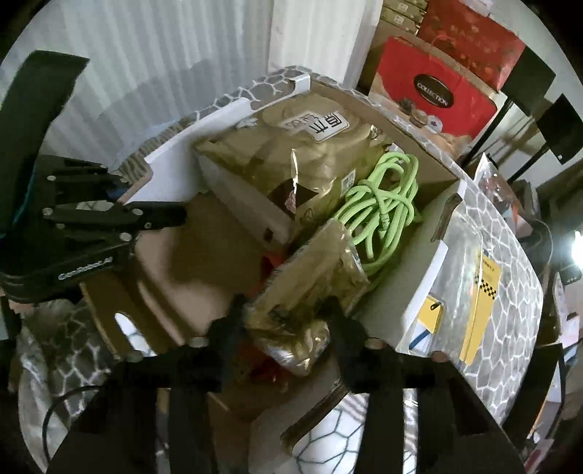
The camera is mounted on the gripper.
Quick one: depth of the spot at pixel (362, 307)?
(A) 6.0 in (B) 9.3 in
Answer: (A)
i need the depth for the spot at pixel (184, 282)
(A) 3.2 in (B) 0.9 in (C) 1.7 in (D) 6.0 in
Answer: (D)
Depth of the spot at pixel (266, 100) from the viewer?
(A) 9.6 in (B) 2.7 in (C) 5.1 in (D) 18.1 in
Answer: (A)
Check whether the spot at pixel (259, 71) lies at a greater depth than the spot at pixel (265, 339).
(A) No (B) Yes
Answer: (B)
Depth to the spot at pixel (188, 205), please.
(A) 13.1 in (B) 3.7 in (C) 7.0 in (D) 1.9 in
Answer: (C)
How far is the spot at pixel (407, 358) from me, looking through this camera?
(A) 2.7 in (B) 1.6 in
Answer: (A)
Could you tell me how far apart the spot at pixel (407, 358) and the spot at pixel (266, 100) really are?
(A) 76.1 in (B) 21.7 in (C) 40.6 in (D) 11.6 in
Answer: (D)
